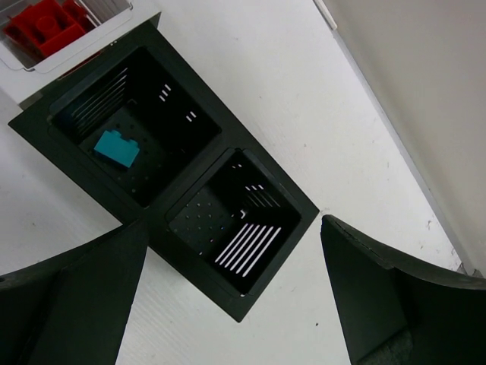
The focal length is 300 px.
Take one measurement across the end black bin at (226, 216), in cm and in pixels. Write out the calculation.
Actual span ≈ 18.7 cm
Edge pixels: (75, 70), (288, 254)
Span in the image = √((288 - 75)² + (254 - 70)²) = 281 px
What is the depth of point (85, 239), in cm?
28.7
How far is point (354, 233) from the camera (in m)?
0.115
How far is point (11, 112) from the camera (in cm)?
26.8
